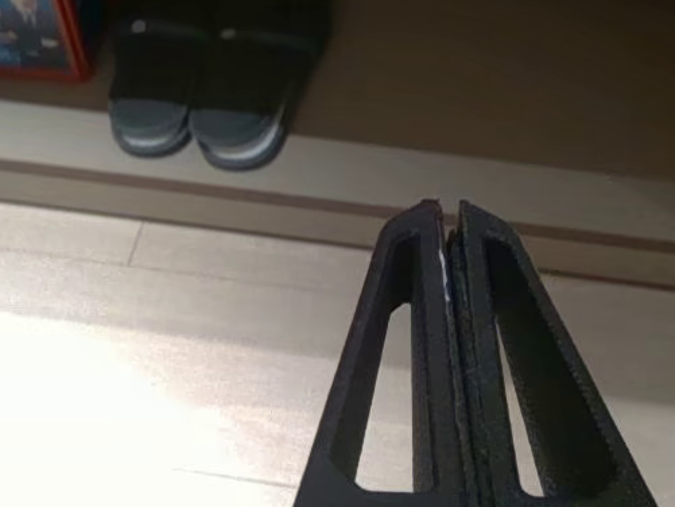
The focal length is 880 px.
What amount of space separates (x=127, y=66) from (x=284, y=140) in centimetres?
17.4

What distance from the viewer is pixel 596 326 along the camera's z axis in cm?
82.8

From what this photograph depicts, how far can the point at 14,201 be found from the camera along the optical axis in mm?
913

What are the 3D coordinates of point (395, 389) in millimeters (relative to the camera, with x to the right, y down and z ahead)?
(52, 119, 769)

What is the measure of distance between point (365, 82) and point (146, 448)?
16.62 inches

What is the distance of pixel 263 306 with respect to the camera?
84.8 cm

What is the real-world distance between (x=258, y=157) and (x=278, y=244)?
0.319 feet

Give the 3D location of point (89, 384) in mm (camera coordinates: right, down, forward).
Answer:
(-224, 119, 804)

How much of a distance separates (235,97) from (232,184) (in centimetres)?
8.6

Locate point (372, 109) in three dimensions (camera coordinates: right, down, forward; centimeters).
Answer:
(3.7, -14.5, 88.9)

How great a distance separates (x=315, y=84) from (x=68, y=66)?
24.8cm

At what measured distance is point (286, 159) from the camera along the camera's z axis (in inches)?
33.71

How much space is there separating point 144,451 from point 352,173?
31.8cm

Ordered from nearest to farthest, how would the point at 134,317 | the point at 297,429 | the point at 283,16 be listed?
the point at 297,429
the point at 134,317
the point at 283,16

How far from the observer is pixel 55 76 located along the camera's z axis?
0.901m

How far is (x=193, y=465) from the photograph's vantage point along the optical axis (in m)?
0.759

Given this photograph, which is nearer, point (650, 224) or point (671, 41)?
point (650, 224)

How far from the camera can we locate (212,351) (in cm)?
82.2

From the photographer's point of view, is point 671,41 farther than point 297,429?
Yes

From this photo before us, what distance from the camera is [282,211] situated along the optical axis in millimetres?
851

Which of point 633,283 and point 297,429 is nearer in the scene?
point 297,429

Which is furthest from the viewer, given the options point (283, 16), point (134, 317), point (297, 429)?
point (283, 16)

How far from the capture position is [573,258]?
32.95 inches
